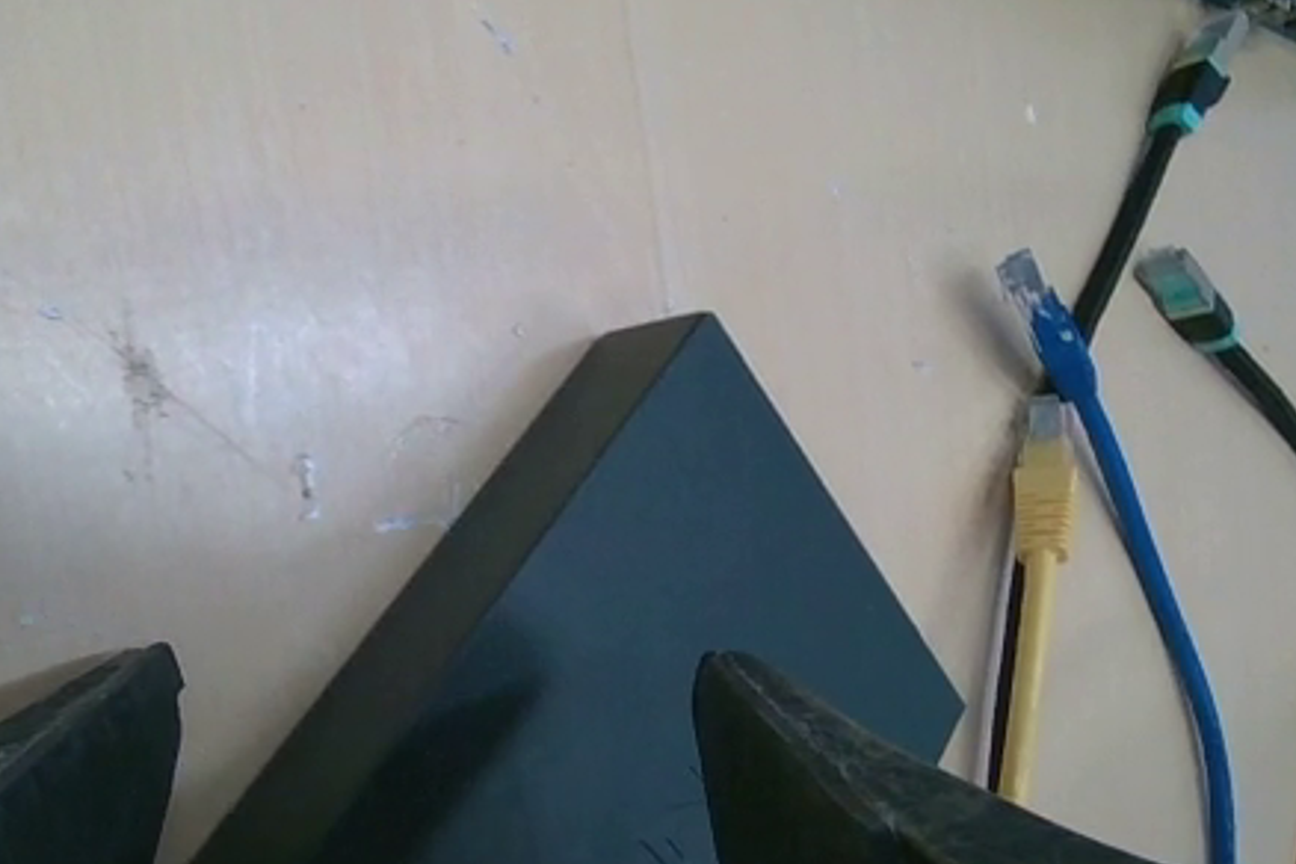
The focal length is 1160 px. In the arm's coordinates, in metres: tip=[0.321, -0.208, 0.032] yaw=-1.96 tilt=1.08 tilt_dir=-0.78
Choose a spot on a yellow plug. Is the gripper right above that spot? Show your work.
Yellow plug: pixel (1045, 463)
Going straight down, the gripper lands at: (433, 672)
Gap right in the image ≈ 0.175 m
Gap up in the image ≈ 0.043 m
Image right, in the arm's axes = (cos(yaw), sin(yaw)) = (cos(-1.96), sin(-1.96)) = (-0.379, -0.925)
Image up, in the arm's axes = (-sin(yaw), cos(yaw)) = (0.925, -0.379)
Move = gap right · image right + gap up · image up = 0.175 · (-0.379, -0.925) + 0.043 · (0.925, -0.379) = (-0.027, -0.178) m
Goal = tip + move = (0.321, -0.208) + (-0.027, -0.178) = (0.294, -0.386) m
Length of the move = √((-0.027)² + (-0.178)²) = 0.180 m
Lined up (within 0.02 m)? 0.180 ≥ 0.02, so no
